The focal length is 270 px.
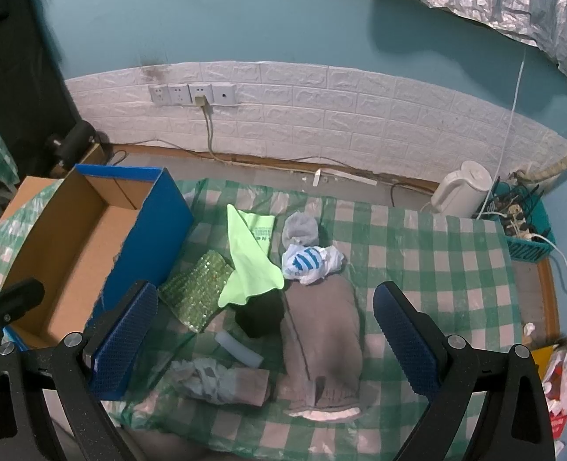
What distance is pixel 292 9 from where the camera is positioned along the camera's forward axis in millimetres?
512

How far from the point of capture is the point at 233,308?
33.0cm

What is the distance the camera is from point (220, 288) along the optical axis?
355mm

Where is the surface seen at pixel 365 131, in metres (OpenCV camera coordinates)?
(0.266, -0.312, 0.795)

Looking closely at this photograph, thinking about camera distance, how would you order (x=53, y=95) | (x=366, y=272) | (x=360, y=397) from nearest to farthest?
1. (x=360, y=397)
2. (x=366, y=272)
3. (x=53, y=95)

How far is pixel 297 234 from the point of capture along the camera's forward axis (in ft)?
1.21

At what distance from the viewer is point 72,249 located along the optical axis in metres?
0.38

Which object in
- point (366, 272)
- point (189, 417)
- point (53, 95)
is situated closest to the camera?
point (189, 417)

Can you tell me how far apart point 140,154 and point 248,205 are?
35.22 inches

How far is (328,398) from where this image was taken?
0.788 ft

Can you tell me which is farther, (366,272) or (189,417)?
(366,272)

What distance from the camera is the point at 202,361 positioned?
0.29 meters

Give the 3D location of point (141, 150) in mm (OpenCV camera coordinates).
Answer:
(-632, -348, 1046)

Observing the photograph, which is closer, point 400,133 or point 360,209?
point 360,209

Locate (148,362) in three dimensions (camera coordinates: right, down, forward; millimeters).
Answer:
(-171, 176, 289)

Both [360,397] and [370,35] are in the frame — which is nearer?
[360,397]

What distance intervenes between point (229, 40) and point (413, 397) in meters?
0.89

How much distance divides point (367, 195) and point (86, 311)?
0.88 m

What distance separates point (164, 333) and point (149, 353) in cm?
3.5

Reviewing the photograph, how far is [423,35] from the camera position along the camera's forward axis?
0.48 metres

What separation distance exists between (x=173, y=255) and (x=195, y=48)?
64.6 cm

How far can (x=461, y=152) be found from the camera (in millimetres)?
755

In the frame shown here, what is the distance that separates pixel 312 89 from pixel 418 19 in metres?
0.38
